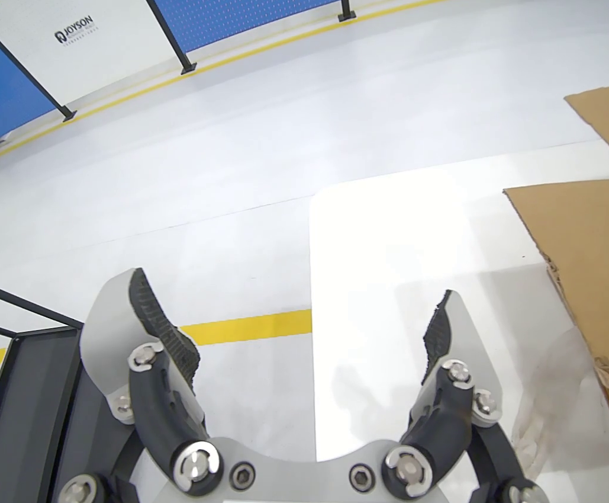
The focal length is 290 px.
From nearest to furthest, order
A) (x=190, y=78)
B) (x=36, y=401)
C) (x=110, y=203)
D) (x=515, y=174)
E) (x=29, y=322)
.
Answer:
(x=515, y=174)
(x=36, y=401)
(x=29, y=322)
(x=110, y=203)
(x=190, y=78)

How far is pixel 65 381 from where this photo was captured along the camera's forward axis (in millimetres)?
754

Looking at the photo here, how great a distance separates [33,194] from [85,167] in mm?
492

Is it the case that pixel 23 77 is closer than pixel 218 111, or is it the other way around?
pixel 218 111

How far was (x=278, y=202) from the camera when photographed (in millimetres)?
1429

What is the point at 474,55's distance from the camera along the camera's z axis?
5.616 feet

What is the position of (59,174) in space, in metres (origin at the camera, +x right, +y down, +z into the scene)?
(-1.911, -0.609, 2.142)

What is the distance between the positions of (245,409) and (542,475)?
88.9cm

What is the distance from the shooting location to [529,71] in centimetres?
154.0

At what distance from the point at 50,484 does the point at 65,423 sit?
14.9 cm

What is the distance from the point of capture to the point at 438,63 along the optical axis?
1.746 meters

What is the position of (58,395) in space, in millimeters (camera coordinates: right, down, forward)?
(-723, 416, 740)

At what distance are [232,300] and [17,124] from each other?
3.485m

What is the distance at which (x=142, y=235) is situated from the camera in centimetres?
153.3

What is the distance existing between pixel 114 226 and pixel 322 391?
1.754m

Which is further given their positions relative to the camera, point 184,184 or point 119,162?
point 119,162

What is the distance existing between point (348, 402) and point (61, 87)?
366.0cm

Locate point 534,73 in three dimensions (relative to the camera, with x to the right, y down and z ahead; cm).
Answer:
(123.0, -95.6, 152.7)

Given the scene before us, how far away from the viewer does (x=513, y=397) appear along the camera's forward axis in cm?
28.5

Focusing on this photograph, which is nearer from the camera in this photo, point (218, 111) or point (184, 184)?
point (184, 184)

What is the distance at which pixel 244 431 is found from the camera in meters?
0.896

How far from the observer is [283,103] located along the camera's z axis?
6.160ft

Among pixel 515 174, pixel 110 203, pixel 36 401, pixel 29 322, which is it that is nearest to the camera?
pixel 515 174
